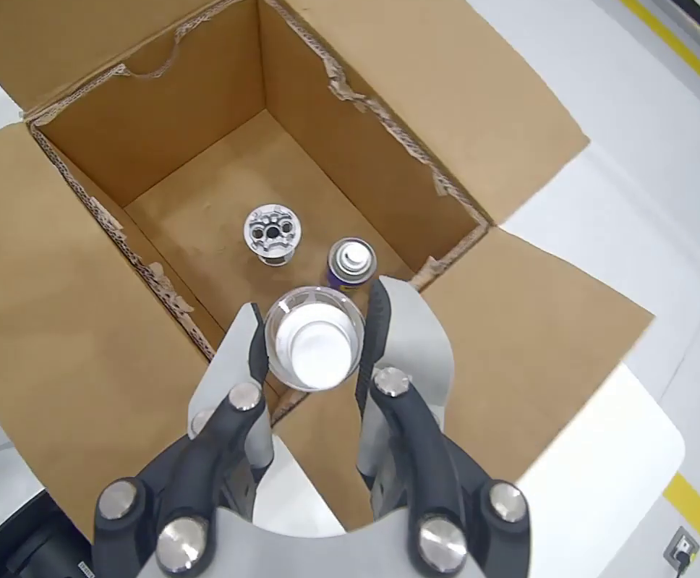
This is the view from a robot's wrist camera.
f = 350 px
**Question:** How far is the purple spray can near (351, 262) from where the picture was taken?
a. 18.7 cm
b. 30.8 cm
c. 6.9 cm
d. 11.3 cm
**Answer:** b. 30.8 cm

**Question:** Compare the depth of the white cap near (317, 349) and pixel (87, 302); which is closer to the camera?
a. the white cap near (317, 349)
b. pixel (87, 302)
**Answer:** a. the white cap near (317, 349)

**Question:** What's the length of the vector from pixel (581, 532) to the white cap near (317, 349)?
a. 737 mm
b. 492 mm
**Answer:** b. 492 mm

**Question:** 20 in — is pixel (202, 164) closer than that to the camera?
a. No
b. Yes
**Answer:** b. Yes

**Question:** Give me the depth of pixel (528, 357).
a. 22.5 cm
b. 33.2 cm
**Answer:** a. 22.5 cm

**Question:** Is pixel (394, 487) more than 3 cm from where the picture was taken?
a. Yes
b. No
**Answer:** a. Yes

